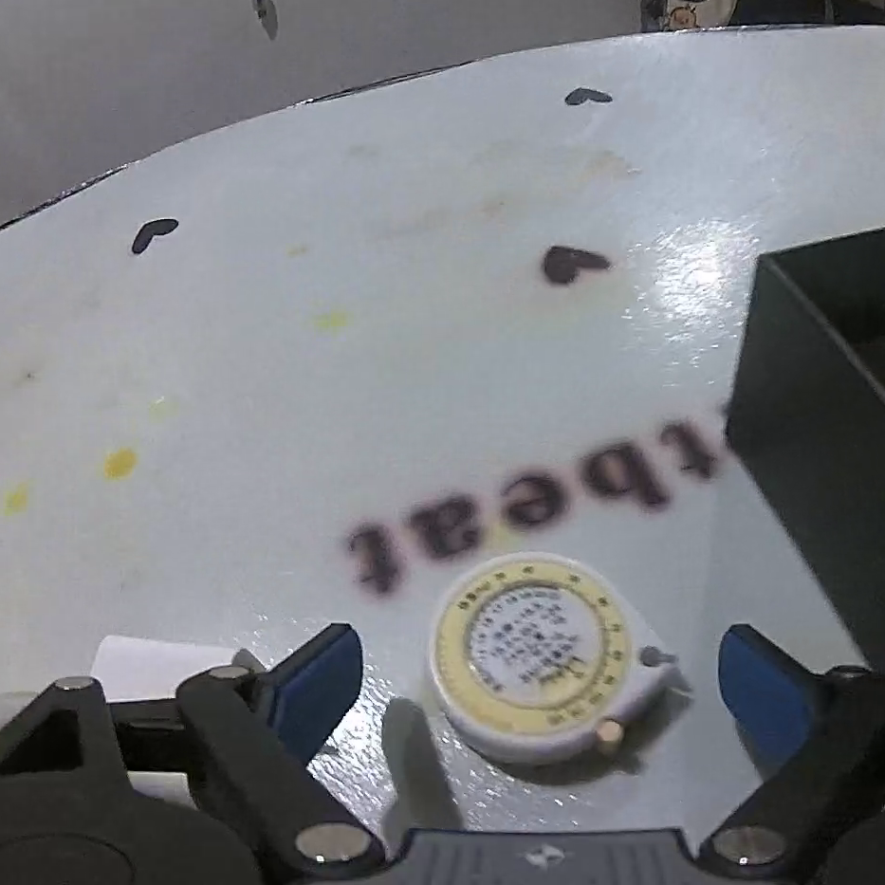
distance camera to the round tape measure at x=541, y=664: 0.159 m
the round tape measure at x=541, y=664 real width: 0.052 m
